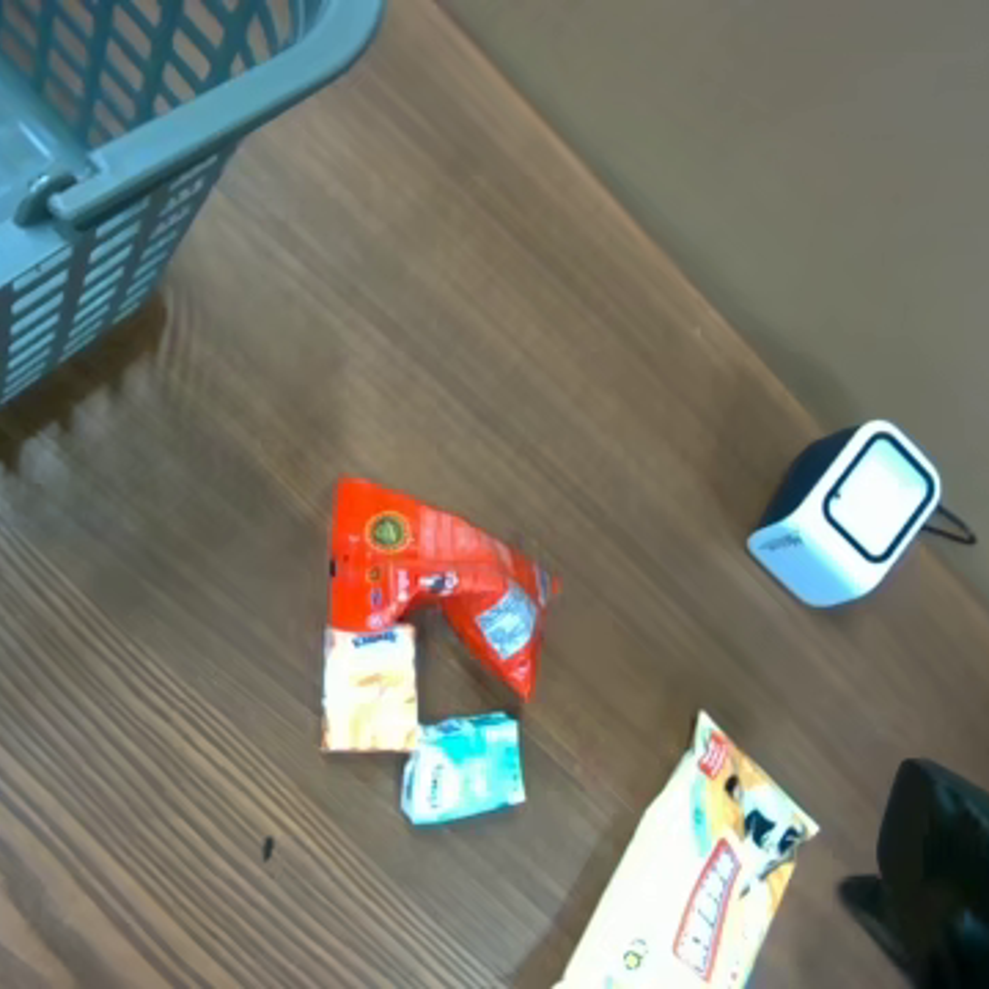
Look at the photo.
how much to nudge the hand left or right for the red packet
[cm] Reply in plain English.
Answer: For the fingers to line up with the red packet, the hand should shift 1.4 centimeters to the left.
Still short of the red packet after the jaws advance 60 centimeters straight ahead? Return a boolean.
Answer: False
